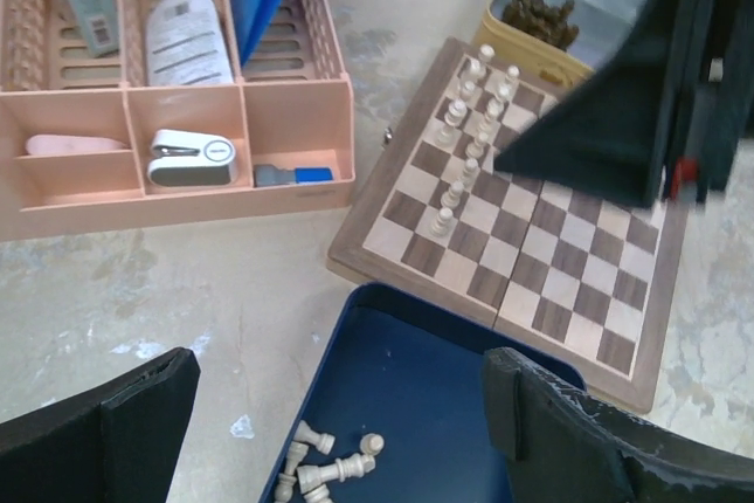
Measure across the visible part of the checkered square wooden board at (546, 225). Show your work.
Real span ≈ 28.3 cm
Edge pixels: (386, 151), (672, 283)
Span in pixels = √((672 − 386)² + (283 − 151)²) = 315 px
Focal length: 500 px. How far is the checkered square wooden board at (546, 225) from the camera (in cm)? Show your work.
Depth = focal length × real span / span in pixels = 500 × 28.3 / 315 = 44.9 cm
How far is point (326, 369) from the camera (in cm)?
38.5
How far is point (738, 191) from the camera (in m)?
0.54
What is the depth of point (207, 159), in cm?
37.8
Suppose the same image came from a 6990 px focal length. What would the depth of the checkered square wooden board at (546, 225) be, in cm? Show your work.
Depth = focal length × real span / span in pixels = 6990 × 28.3 / 315 = 628.0 cm
